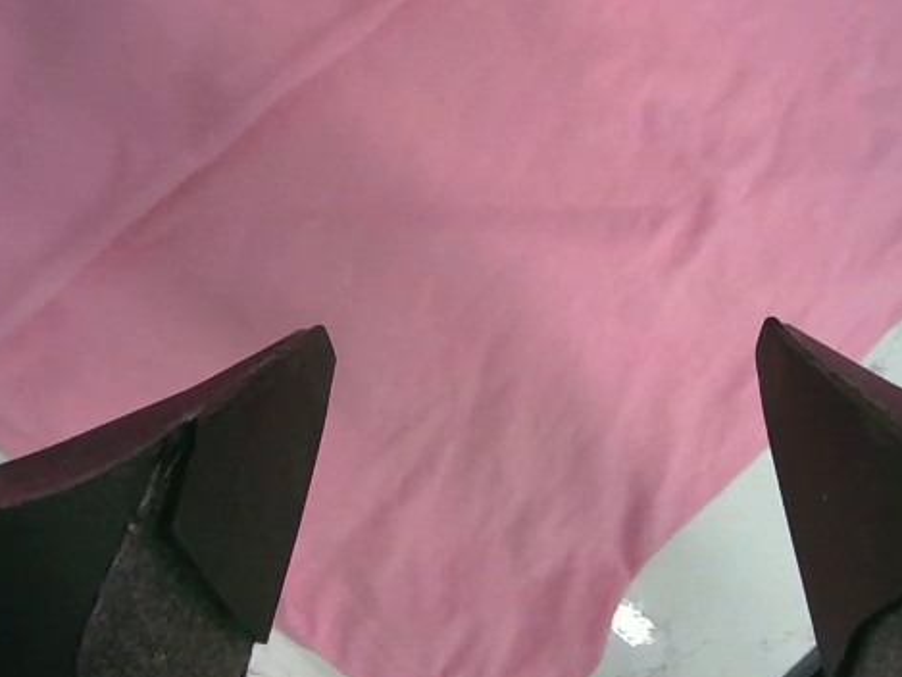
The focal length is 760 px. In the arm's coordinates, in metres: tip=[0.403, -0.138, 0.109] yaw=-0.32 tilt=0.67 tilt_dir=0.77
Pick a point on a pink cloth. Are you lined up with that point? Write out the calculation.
Pink cloth: at (533, 85)
Going straight down, the gripper lands at: (435, 223)
Gap right in the picture ≈ 0.033 m
Gap up in the picture ≈ 0.040 m
Picture right, in the arm's axes = (cos(yaw), sin(yaw)) = (cos(-0.32), sin(-0.32)) = (0.949, -0.315)
Picture up, in the arm's axes = (-sin(yaw), cos(yaw)) = (0.315, 0.949)
Move = gap right × picture right + gap up × picture up = 0.033 × (0.949, -0.315) + 0.040 × (0.315, 0.949) = (0.044, 0.028) m
Target = tip + move = (0.403, -0.138) + (0.044, 0.028) = (0.447, -0.110) m
Distance to move = √(0.044² + 0.028²) = 0.052 m
Lined up (within 0.02 m)? 0.052 ≥ 0.02, so no
